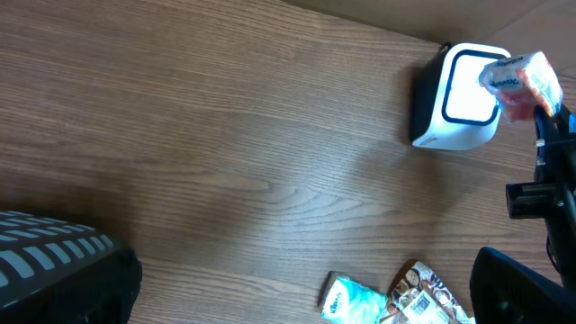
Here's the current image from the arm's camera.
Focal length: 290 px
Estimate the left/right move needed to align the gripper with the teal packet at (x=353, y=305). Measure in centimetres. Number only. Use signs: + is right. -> 7.9
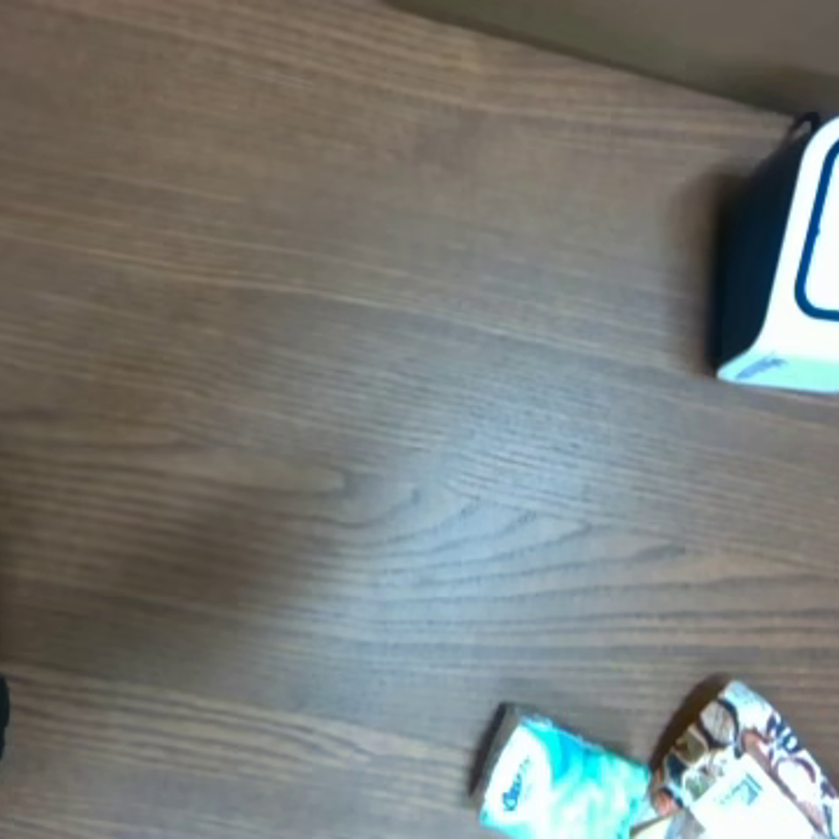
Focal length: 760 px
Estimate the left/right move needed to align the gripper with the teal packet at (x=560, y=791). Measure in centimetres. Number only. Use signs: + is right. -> 8.2
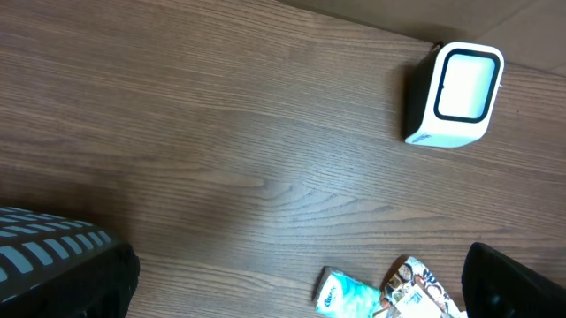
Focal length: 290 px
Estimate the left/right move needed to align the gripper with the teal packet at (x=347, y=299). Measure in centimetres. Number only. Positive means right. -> 7.9
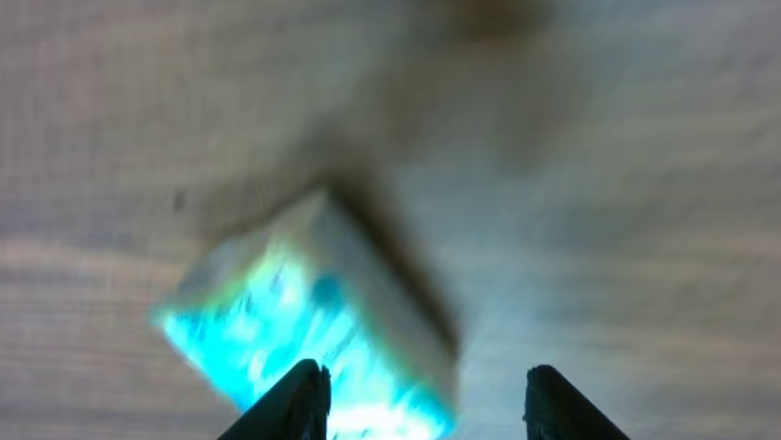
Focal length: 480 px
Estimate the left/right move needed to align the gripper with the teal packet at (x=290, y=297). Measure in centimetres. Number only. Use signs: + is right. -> -3.4
